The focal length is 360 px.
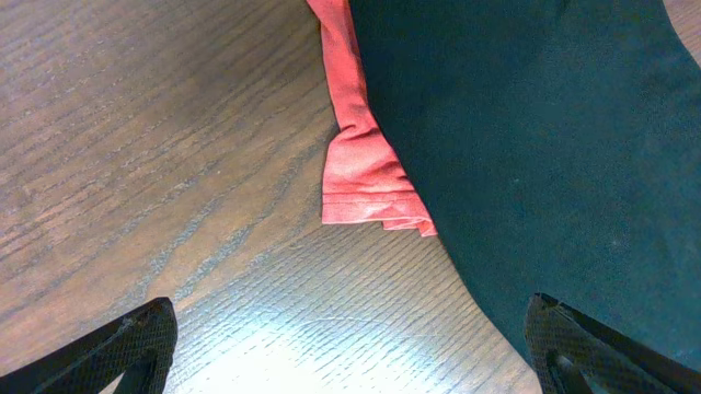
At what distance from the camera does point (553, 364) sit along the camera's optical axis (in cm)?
7.9

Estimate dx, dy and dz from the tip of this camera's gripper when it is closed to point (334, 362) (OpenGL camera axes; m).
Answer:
(-0.008, -0.070, -0.128)

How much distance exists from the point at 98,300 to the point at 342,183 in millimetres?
158

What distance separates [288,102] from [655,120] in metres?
0.261

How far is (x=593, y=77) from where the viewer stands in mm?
246

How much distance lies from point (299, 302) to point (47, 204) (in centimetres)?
15.5

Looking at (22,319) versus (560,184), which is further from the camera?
(560,184)

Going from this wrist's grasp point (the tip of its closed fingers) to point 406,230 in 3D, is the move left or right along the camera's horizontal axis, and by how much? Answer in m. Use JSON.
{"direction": "right", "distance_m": 0.039}

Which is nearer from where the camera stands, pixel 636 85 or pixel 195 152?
pixel 195 152

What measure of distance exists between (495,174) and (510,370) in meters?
0.134

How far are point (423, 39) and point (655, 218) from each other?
210 millimetres

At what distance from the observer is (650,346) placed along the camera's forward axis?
25.0 cm

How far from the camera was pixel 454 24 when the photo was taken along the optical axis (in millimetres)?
230

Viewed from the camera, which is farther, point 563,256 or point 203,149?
point 563,256

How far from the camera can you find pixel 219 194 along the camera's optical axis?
0.701ft

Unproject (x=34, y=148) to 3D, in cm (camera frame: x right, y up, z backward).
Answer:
(-17.7, 2.7, -19.9)

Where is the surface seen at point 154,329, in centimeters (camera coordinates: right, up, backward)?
(-4.8, -3.4, -8.9)

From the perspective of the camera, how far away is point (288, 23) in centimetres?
22.0

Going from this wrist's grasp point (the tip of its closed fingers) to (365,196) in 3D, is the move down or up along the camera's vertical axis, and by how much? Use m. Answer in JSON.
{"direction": "up", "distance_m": 0.034}

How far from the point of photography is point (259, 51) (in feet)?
0.712

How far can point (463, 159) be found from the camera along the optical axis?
232 millimetres

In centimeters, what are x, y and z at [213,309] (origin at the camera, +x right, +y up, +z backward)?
(-8.1, -6.8, -21.2)

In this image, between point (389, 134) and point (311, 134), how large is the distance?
0.160ft

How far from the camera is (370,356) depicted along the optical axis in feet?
0.742

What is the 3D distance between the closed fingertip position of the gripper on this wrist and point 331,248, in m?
0.129
